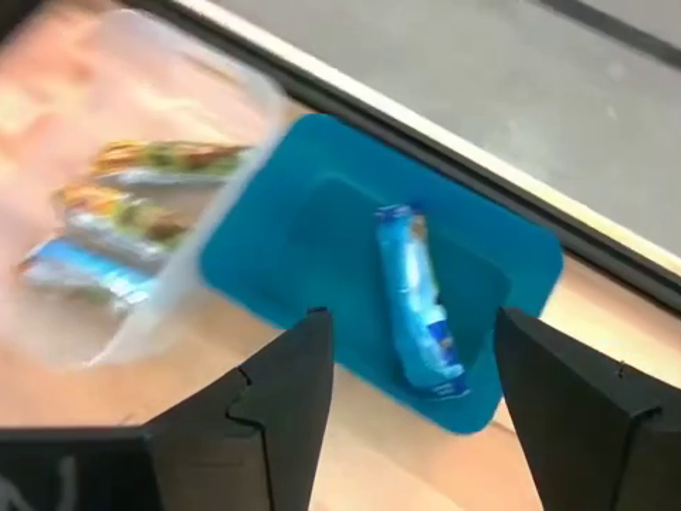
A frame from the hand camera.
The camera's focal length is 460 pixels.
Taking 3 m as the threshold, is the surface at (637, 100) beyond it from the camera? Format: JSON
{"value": false}
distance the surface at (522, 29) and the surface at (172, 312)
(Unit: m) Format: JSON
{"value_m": 1.387}
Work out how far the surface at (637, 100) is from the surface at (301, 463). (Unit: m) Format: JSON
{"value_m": 1.505}
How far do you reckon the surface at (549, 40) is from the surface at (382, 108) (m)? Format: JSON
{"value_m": 1.221}
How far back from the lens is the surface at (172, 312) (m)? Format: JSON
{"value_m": 0.314}
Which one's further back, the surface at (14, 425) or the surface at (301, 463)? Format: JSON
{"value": "surface at (14, 425)"}
